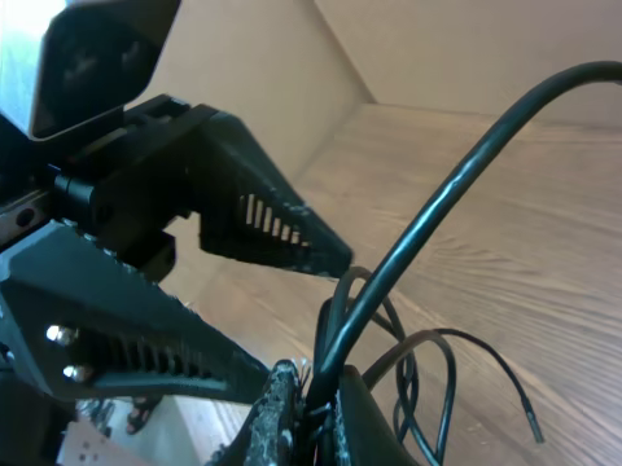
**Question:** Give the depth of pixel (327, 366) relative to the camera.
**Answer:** Estimated at 3.3 in.

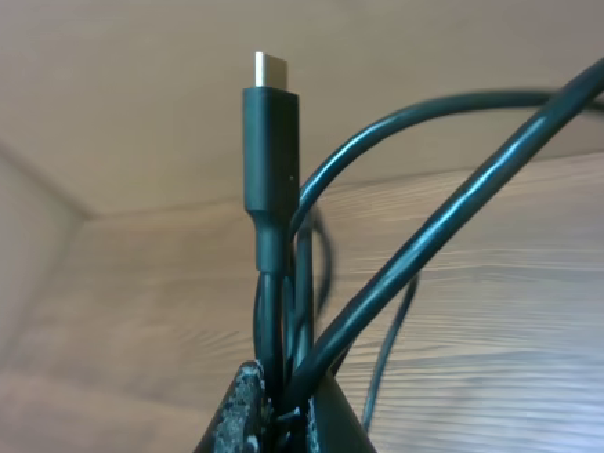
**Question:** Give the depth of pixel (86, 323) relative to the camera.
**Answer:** Estimated at 34.5 in.

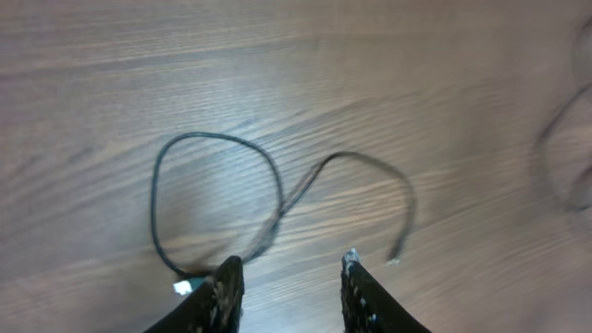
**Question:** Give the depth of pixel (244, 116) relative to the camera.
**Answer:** Estimated at 15.0 in.

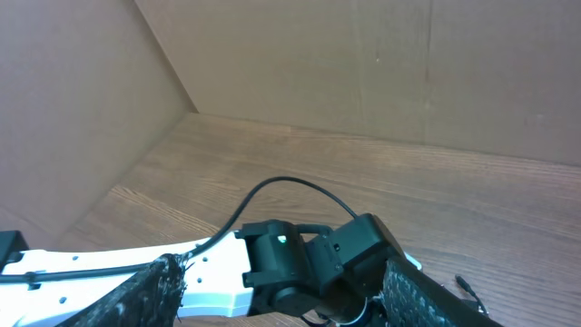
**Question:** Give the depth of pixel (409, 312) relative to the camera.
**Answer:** Estimated at 3.0 in.

